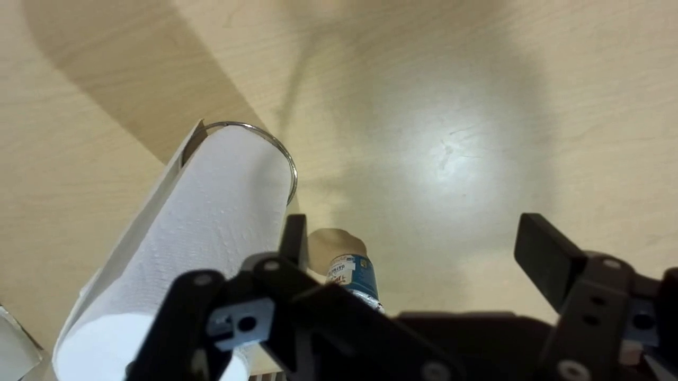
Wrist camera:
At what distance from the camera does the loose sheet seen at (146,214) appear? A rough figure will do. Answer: Approximately 0.33 meters.
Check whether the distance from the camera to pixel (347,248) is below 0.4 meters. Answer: No
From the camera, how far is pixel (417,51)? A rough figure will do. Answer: 0.43 meters, roughly.
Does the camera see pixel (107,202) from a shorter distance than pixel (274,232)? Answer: No
